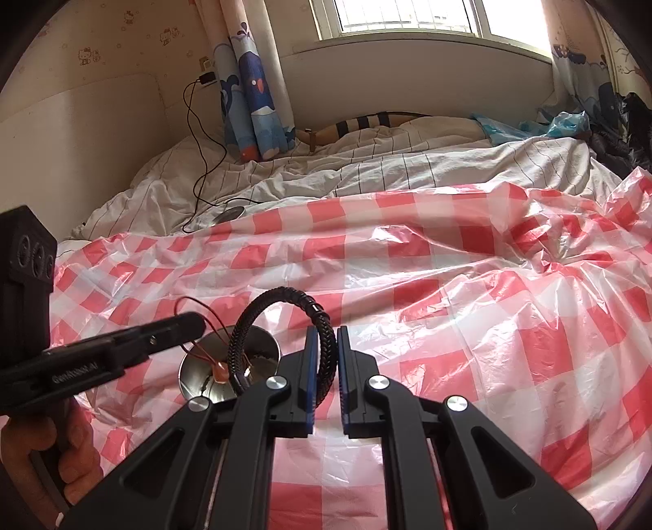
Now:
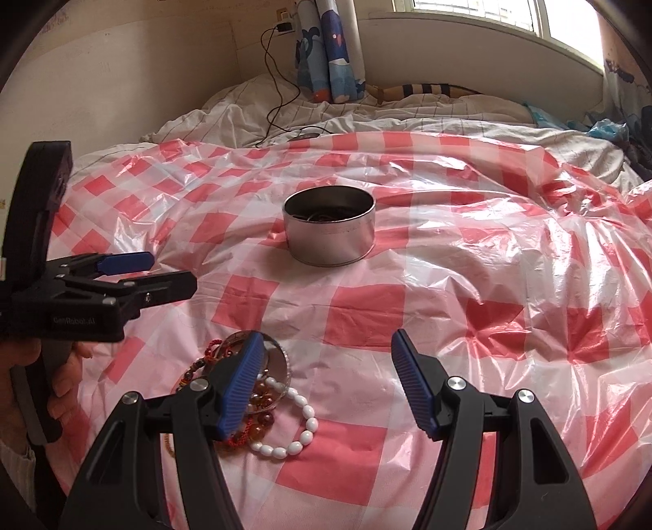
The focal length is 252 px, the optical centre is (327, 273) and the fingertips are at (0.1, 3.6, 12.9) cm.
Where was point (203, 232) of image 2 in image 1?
[125, 380]
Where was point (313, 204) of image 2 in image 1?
[221, 340]
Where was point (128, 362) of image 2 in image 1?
out of view
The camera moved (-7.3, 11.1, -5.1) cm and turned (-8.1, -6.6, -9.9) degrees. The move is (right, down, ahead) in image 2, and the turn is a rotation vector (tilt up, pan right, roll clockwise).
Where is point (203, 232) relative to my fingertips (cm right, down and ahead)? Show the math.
Same point in image 1: (125, 380)
Lens distortion: too large to triangulate
Depth ≈ 31.1 cm
Right of the camera ≈ -17.0 cm
Down from the camera ≈ -5.7 cm
From the fingertips = (right, down, depth) − fingertips = (-17.0, -5.7, 31.1) − (0.1, 3.6, 12.9) = (-17.1, -9.3, 18.2) cm
Between the fingers? no
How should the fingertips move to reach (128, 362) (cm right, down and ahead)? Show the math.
Same point in image 1: out of view, so can't triangulate
Depth ≈ 17.2 cm
Right of the camera ≈ -18.9 cm
Down from the camera ≈ 8.4 cm
From the fingertips = (right, down, depth) − fingertips = (-18.9, 8.4, 17.2) − (0.1, 3.6, 12.9) = (-19.0, 4.8, 4.3) cm
Between the fingers? no
